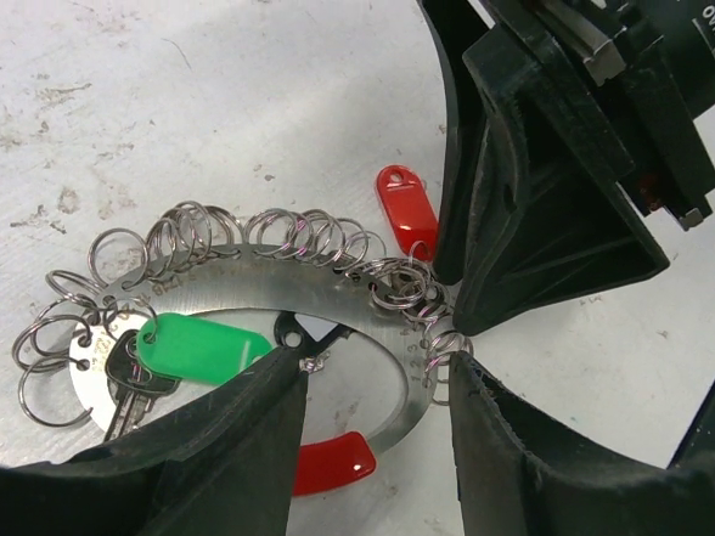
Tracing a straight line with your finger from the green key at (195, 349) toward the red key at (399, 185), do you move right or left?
right
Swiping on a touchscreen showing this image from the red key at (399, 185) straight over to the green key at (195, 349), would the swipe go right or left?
left
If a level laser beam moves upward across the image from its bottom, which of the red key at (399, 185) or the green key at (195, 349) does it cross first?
the green key
